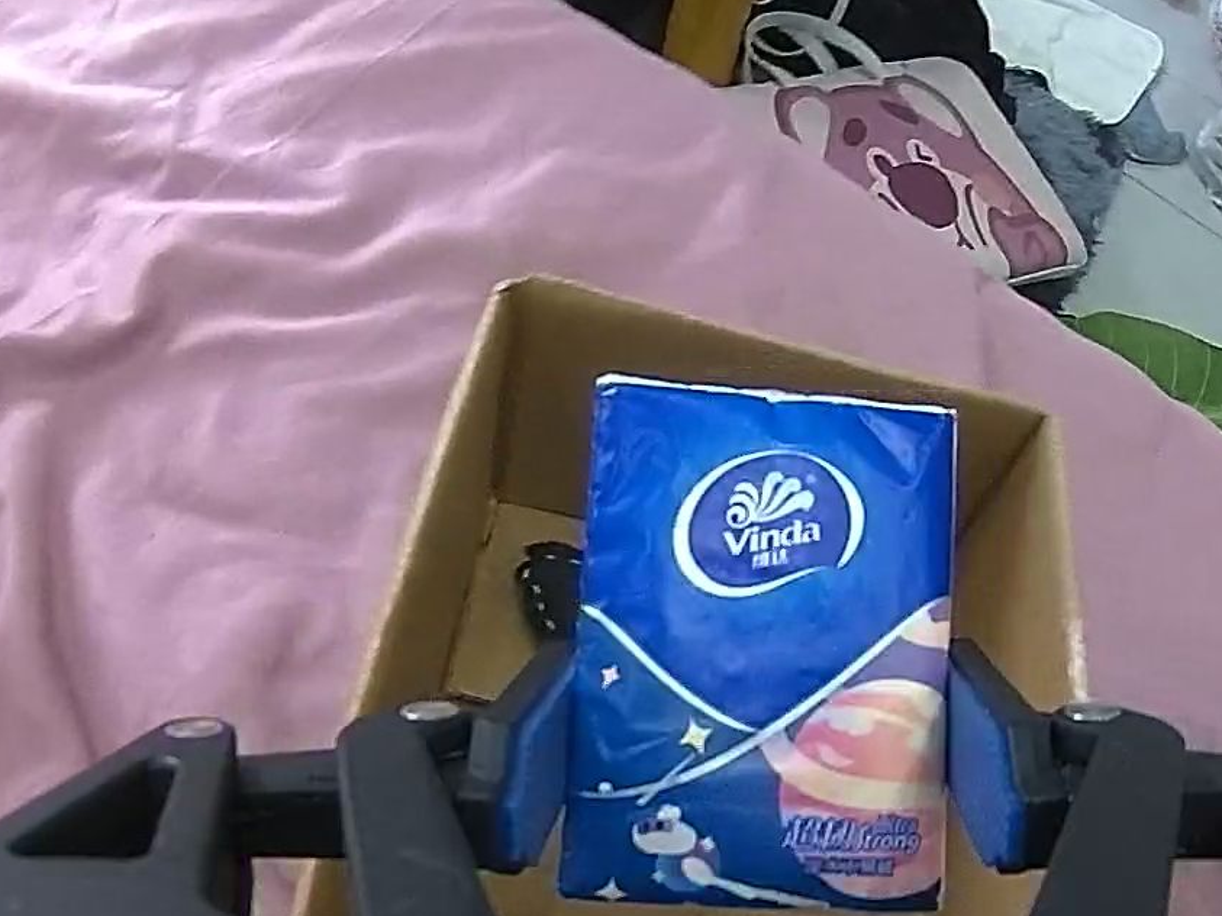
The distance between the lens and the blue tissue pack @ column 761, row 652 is 129 mm.
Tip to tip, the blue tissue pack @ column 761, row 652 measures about 65 mm.
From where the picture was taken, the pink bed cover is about 366 mm away.
